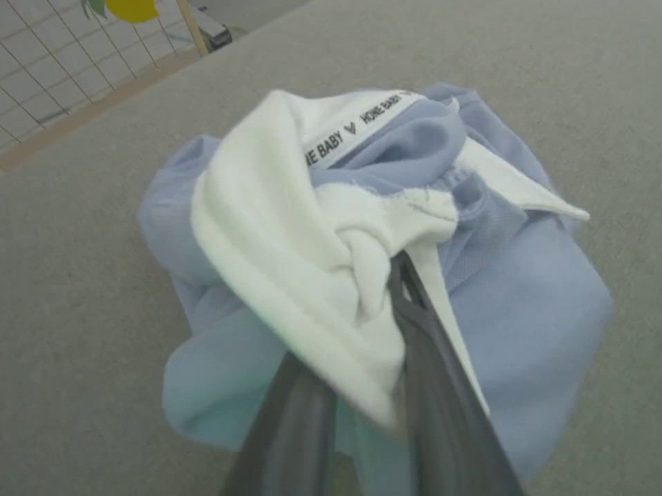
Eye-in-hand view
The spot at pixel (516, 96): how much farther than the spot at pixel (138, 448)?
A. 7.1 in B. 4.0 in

B. 4.0 in

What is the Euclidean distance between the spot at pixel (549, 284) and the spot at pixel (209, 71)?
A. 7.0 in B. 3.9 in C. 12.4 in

C. 12.4 in

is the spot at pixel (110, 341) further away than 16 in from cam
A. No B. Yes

A. No

